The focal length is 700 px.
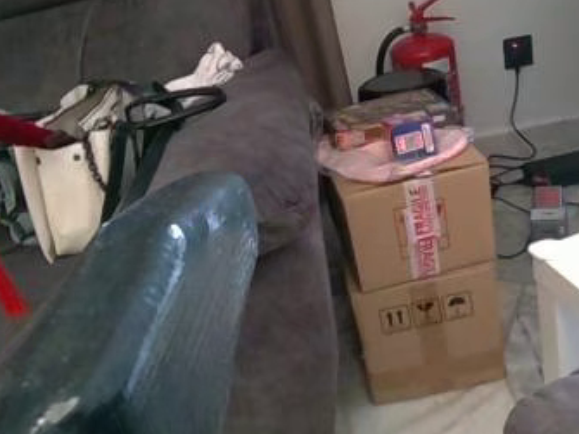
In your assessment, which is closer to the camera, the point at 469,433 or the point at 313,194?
the point at 313,194

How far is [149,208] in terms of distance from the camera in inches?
3.22

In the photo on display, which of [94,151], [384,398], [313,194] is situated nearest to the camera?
[313,194]

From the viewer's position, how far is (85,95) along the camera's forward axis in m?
1.15

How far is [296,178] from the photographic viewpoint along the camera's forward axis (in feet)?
2.73

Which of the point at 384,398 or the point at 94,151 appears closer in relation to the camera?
the point at 94,151

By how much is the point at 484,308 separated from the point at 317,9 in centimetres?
78.3

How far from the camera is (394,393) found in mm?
1178

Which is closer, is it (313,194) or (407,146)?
(313,194)

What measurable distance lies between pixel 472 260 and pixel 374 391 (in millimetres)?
291

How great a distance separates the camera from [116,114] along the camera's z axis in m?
1.05

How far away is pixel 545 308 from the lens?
928mm

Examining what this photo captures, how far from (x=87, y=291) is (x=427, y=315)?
108.8 cm

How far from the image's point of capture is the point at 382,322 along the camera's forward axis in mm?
1120

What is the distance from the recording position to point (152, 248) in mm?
72

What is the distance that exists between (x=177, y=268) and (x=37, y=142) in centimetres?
92.5

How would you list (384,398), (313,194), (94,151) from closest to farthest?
(313,194) < (94,151) < (384,398)

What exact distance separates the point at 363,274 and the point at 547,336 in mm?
296

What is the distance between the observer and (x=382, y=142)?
112.3 centimetres

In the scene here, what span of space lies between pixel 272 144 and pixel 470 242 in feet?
1.28

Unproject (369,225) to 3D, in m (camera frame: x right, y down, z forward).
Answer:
(0.124, 0.015, 1.052)

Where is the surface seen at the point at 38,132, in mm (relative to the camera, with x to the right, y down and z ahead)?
(-316, -108, 936)

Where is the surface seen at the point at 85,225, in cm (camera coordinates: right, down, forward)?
(-27.4, 1.3, 99.4)
